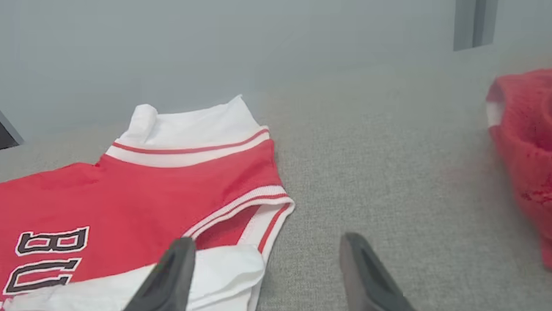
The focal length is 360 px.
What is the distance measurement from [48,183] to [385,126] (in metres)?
0.30

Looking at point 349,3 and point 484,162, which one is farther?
point 349,3

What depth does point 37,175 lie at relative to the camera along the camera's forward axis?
0.34 meters

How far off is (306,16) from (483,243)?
1.746ft

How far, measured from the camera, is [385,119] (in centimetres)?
29.0

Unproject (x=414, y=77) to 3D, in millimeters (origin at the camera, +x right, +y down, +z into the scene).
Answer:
(127, -71, 342)

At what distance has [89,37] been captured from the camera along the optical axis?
666 millimetres

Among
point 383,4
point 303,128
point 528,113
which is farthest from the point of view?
point 383,4

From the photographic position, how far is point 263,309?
0.569 feet

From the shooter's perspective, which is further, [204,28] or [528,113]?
[204,28]

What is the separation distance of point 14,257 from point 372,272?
0.27 metres

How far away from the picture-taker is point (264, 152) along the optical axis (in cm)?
26.7

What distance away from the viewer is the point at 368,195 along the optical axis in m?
0.22

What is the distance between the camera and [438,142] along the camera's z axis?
24.8 cm

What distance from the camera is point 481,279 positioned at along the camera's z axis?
16.3cm

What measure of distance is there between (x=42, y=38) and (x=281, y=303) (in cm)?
70.5

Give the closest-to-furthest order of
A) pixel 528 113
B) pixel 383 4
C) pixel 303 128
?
pixel 528 113 < pixel 303 128 < pixel 383 4

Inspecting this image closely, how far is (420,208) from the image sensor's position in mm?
203

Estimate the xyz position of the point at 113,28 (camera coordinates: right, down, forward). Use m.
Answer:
(-0.296, -0.230, 0.661)

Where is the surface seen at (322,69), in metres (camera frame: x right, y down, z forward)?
(0.084, -0.156, 0.675)

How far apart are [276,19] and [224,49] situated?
0.11 meters

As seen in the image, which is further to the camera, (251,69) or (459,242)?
(251,69)

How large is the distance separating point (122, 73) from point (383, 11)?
0.49 metres
